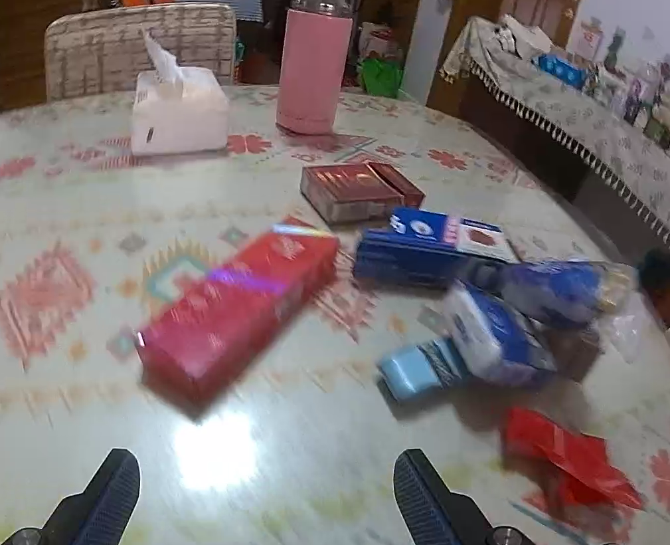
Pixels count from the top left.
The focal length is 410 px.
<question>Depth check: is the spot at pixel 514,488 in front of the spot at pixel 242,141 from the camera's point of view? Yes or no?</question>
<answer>Yes.</answer>
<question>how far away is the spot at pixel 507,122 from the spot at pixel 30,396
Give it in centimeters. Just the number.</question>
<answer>162.8</answer>
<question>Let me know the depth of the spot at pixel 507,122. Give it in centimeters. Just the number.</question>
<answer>140.1</answer>
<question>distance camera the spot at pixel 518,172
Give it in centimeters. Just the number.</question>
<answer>54.2</answer>
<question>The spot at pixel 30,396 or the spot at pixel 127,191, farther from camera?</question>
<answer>spot at pixel 127,191</answer>
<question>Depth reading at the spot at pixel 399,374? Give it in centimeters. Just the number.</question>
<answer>19.7</answer>
